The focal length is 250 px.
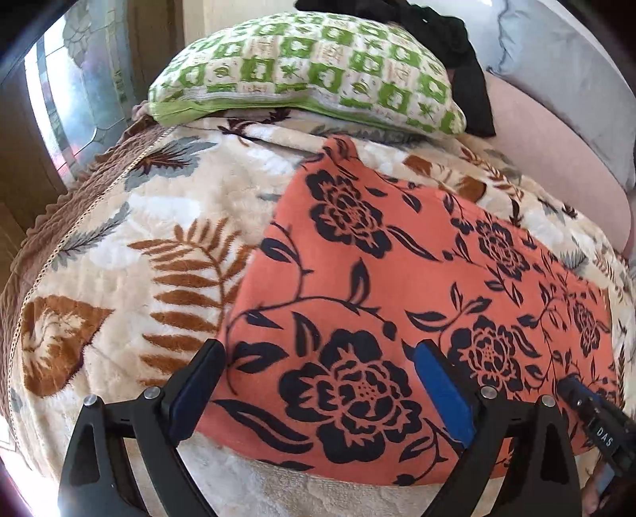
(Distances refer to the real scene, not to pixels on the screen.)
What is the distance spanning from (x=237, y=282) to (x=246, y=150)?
190mm

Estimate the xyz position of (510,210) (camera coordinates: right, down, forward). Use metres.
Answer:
(0.273, -0.089, 0.256)

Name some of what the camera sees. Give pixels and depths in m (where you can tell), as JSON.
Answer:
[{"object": "green-and-white checked pillow", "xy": [309, 75], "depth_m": 0.241}, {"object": "window", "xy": [71, 99]}, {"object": "leaf-patterned blanket", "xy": [118, 246], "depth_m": 0.180}, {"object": "black garment", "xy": [458, 48]}]

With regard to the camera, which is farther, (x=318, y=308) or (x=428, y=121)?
(x=428, y=121)

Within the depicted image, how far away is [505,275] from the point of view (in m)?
0.178

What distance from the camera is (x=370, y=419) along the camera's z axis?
10.3cm

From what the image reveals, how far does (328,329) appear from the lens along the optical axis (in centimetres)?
12.7

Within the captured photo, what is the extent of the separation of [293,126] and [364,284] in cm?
27.9

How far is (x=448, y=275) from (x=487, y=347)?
6.3 centimetres

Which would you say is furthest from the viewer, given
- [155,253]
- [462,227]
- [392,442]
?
[462,227]

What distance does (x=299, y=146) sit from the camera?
0.873 ft

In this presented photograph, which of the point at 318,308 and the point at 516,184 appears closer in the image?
the point at 318,308

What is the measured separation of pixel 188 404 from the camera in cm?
6.7

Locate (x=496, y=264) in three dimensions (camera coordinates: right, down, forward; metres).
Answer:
(0.171, -0.008, 0.186)

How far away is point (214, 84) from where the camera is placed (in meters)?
0.236

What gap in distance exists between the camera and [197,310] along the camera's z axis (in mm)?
155

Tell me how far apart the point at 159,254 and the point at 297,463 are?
18.9 cm

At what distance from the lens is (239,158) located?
0.860 feet
